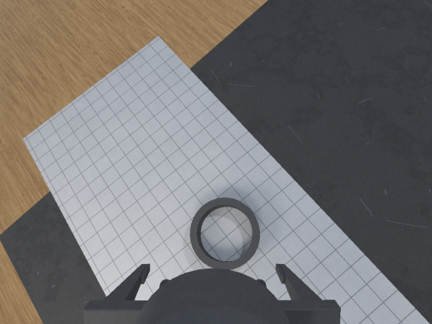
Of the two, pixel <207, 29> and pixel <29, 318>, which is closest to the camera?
pixel <29, 318>

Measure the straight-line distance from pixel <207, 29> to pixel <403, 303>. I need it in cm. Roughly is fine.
162

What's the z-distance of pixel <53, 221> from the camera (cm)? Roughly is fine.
45

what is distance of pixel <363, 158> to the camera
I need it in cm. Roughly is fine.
39

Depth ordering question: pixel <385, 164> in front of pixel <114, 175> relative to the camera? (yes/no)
Yes

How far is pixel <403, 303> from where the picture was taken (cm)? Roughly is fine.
33

